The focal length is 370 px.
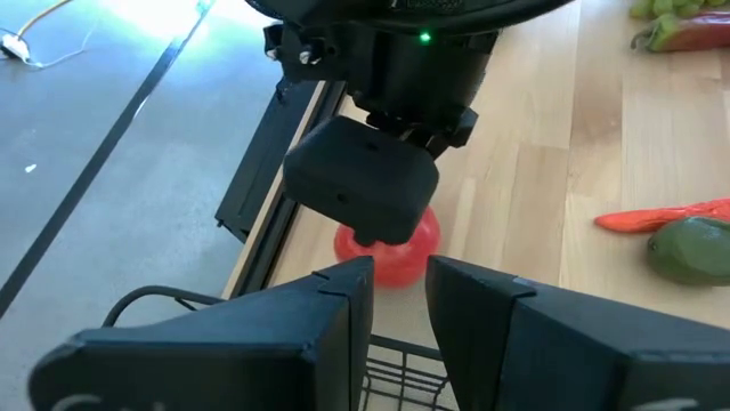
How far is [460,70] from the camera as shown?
0.185 meters

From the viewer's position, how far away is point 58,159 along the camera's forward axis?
1.565 meters

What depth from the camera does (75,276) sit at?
1.288m

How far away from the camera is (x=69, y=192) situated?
147.6 cm

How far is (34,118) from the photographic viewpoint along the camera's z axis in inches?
66.89

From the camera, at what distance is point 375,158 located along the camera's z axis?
6.40 inches

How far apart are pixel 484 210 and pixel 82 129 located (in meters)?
1.928

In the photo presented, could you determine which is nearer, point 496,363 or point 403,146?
point 496,363

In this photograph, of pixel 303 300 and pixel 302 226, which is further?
pixel 302 226

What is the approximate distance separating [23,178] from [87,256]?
0.558m

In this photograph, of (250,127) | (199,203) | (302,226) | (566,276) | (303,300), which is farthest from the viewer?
(250,127)

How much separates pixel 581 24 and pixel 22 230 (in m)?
1.884

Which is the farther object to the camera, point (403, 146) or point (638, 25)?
point (638, 25)

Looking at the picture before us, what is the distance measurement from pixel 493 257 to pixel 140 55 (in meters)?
2.127

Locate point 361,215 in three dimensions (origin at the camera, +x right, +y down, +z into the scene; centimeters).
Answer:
(-0.3, 0.3, 16.1)

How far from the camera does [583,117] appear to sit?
0.384 metres

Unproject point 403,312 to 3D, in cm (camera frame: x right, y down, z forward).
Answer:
(3.0, 8.8, 31.2)

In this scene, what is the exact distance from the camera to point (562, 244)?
0.325m

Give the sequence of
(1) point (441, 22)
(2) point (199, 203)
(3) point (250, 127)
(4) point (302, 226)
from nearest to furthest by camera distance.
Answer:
(1) point (441, 22) → (4) point (302, 226) → (2) point (199, 203) → (3) point (250, 127)

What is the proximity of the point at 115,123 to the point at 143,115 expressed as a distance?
4.94 inches

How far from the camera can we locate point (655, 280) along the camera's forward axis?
0.994 ft

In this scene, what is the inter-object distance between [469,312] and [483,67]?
14.9cm

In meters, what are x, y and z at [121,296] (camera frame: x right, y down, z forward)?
(-0.832, 0.297, 1.235)
